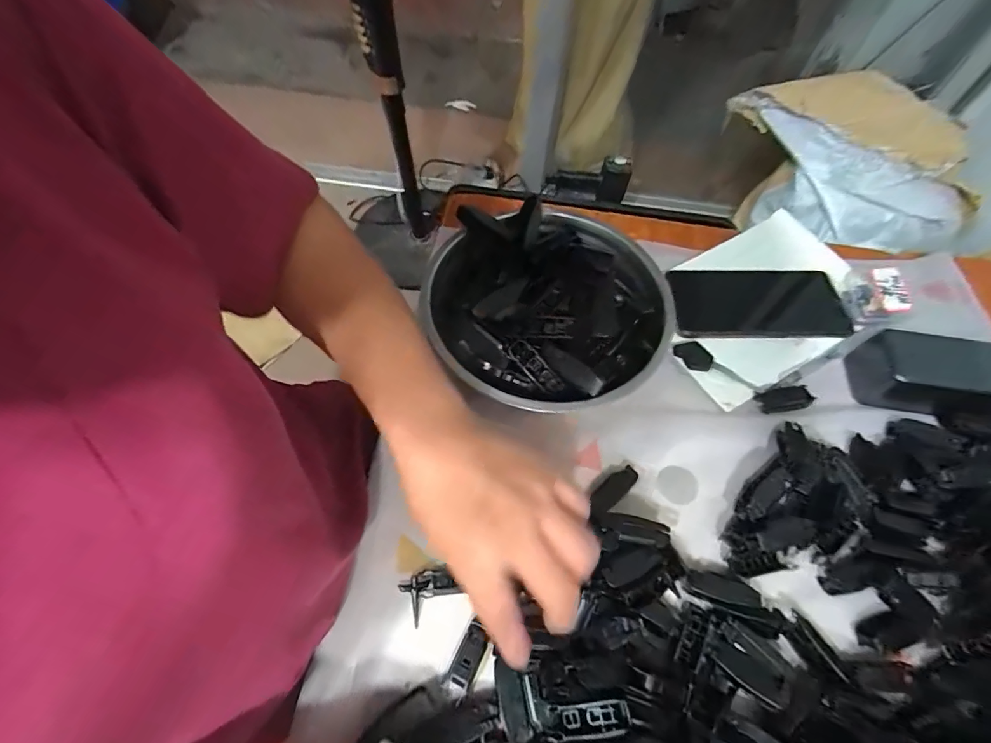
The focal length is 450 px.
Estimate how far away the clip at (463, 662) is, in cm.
29.0
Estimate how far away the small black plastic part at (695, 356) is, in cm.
40.9
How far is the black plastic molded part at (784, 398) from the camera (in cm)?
38.6
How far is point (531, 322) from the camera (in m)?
0.351
